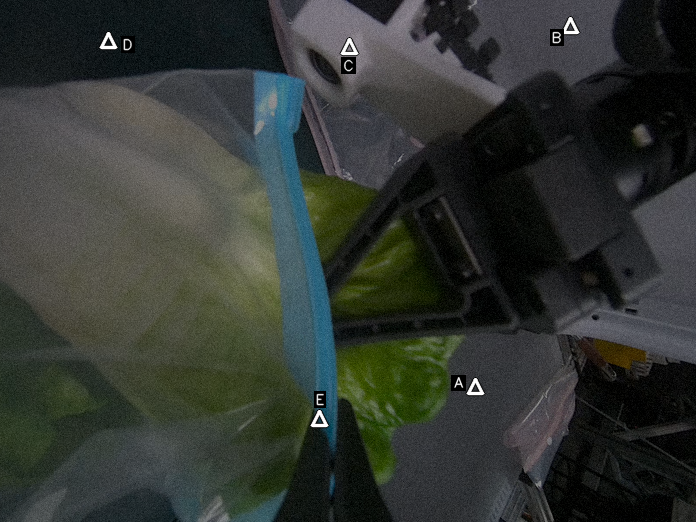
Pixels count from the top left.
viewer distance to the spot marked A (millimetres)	540
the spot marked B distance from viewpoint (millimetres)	437
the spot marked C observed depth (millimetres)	104
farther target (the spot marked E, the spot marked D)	spot marked D
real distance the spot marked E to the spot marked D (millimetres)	302
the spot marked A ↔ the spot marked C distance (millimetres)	564
